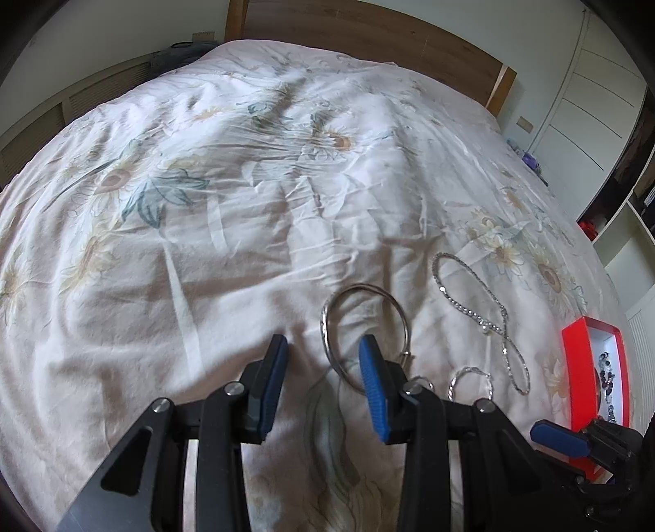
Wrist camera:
the spot at pixel (206, 471) depth (centimeters) = 4.2
the spot at pixel (278, 296) depth (centimeters) = 14.0
the spot at pixel (469, 244) depth (centimeters) = 23.1
the spot at pixel (531, 315) depth (centimeters) = 19.5
the spot at pixel (143, 366) depth (centimeters) = 9.7
